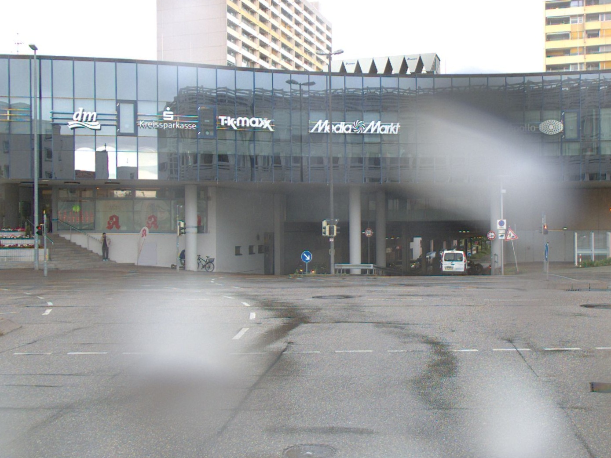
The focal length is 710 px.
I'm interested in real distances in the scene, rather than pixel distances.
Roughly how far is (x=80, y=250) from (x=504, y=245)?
3072 cm

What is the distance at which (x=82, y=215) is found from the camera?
4804 centimetres

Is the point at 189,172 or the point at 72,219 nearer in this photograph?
the point at 189,172

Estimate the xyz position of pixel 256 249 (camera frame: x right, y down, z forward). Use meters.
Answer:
(-3.88, 1.54, 56.53)

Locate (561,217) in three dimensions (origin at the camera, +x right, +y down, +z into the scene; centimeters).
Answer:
(1954, -86, 5337)

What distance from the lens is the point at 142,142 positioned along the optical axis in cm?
4362

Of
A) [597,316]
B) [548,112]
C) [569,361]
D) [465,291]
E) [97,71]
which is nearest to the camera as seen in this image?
[569,361]

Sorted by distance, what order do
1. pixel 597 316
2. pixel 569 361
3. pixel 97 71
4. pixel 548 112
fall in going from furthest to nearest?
pixel 548 112 → pixel 97 71 → pixel 597 316 → pixel 569 361

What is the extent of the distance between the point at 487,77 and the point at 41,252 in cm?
3034

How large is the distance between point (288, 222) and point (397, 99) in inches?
785

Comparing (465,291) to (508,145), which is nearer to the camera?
(465,291)

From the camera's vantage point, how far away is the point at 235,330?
39.9ft

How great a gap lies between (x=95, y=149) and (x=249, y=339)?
34567 mm

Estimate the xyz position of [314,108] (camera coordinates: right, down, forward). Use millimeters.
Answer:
(607, -7552, 46560)

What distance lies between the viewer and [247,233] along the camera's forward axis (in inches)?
2163

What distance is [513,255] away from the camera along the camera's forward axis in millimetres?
54563

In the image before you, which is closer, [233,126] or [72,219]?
[233,126]

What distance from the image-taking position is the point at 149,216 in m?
48.8

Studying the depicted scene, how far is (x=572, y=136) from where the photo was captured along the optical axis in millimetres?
46179

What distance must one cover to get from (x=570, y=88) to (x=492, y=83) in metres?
5.15

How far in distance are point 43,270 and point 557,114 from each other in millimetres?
33736

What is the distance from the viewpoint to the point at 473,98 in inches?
1853

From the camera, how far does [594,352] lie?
9000mm
